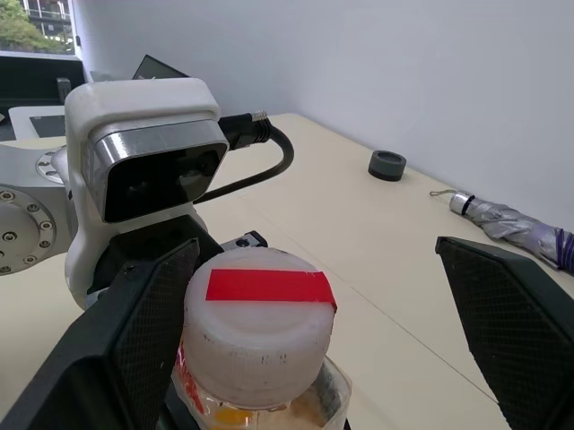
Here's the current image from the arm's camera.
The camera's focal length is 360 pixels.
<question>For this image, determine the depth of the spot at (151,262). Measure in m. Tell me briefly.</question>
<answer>The spot at (151,262) lies at roughly 0.077m from the camera.</answer>
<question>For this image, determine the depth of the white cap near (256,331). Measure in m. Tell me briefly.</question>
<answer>The white cap near (256,331) lies at roughly 0.084m from the camera.</answer>
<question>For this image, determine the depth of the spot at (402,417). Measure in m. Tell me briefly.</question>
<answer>The spot at (402,417) lies at roughly 0.260m from the camera.</answer>
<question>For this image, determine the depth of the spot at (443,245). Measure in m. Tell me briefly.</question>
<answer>The spot at (443,245) lies at roughly 0.097m from the camera.</answer>
